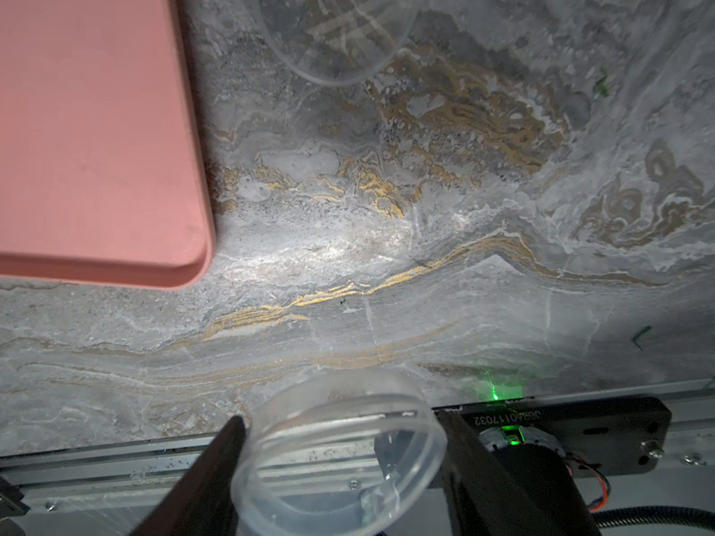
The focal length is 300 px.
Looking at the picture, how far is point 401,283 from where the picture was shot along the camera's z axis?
0.586 feet

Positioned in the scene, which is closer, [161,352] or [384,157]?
[384,157]

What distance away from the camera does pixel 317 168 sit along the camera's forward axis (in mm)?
149

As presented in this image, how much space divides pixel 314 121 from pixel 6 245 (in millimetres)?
205

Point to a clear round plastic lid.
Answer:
(337, 459)

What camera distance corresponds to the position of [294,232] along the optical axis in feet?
0.54

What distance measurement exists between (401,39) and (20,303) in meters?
0.29

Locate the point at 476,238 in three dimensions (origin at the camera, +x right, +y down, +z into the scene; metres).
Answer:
(0.063, -0.015, 0.163)

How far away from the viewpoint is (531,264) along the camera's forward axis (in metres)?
0.17

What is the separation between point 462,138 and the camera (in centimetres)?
14.1

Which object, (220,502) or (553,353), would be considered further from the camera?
(553,353)

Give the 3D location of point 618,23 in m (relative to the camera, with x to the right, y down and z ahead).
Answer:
(0.102, -0.089, 0.120)

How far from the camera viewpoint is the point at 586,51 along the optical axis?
124 millimetres

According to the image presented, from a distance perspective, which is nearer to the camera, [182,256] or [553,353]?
[182,256]

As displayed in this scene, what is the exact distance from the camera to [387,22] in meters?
0.12

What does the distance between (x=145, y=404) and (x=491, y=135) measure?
30.8cm

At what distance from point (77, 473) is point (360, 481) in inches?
14.92

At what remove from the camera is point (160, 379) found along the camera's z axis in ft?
0.75
